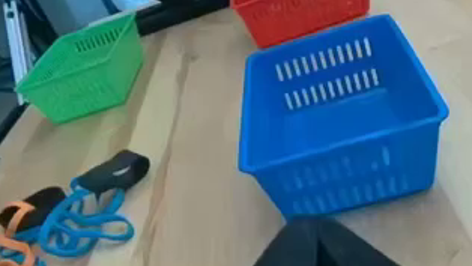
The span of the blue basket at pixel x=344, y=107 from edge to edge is 113mm.
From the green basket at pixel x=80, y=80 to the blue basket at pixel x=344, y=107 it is 288mm.
